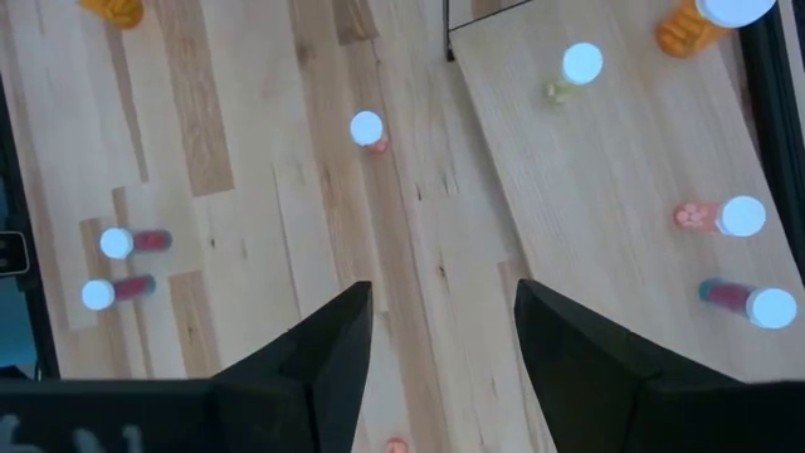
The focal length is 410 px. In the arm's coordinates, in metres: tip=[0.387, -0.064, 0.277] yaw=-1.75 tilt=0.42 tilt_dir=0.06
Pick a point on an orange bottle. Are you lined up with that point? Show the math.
Orange bottle: at (686, 29)
Going straight down, the gripper lands at: (449, 261)
Error right in the picture ≈ 0.181 m
Error up in the picture ≈ 0.179 m
Picture right, in the arm's axes = (cos(yaw), sin(yaw)) = (cos(-1.75), sin(-1.75)) = (-0.178, -0.984)
Picture up, in the arm's axes = (-sin(yaw), cos(yaw)) = (0.984, -0.178)
Move = error right * picture right + error up * picture up = 0.181 * (-0.178, -0.984) + 0.179 * (0.984, -0.178) = (0.144, -0.210) m
Target = tip + move = (0.387, -0.064) + (0.144, -0.210) = (0.531, -0.274) m
Length of the move = sqrt(0.144^2 + (-0.210)^2) = 0.255 m
Lined up (within 0.02 m)? 0.255 >= 0.02, so no
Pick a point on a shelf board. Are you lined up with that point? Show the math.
Shelf board: at (604, 165)
Going straight down, the gripper lands at: (449, 261)
Error right in the picture ≈ 0.127 m
Error up in the picture ≈ 0.080 m
Picture right, in the arm's axes = (cos(yaw), sin(yaw)) = (cos(-1.75), sin(-1.75)) = (-0.178, -0.984)
Picture up, in the arm's axes = (-sin(yaw), cos(yaw)) = (0.984, -0.178)
Move = error right * picture right + error up * picture up = 0.127 * (-0.178, -0.984) + 0.080 * (0.984, -0.178) = (0.056, -0.139) m
Target = tip + move = (0.387, -0.064) + (0.056, -0.139) = (0.443, -0.203) m
Length of the move = sqrt(0.056^2 + (-0.139)^2) = 0.150 m
Lined up (within 0.02 m)? 0.150 >= 0.02, so no
